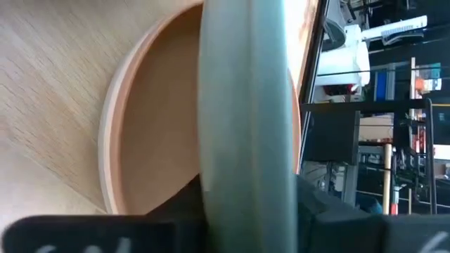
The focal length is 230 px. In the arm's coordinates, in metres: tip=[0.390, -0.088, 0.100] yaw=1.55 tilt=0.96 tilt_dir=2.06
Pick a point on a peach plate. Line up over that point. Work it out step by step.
Peach plate: at (151, 126)
Spot straight below the gripper: (164, 158)
Offset right in the picture ≈ -0.010 m
Offset up in the picture ≈ 0.020 m
Picture right, in the arm's axes = (cos(yaw), sin(yaw)) = (cos(1.55), sin(1.55)) = (0.021, 1.000)
Picture up, in the arm's axes = (-sin(yaw), cos(yaw)) = (-1.000, 0.021)
Move = offset right × picture right + offset up × picture up = -0.010 × (0.021, 1.000) + 0.020 × (-1.000, 0.021) = (-0.020, -0.010) m
New position = tip + move = (0.390, -0.088) + (-0.020, -0.010) = (0.370, -0.098) m
Distance to move = √((-0.020)² + (-0.010)²) = 0.022 m
Already lined up (within 0.02 m)? 0.022 ≥ 0.02, so no
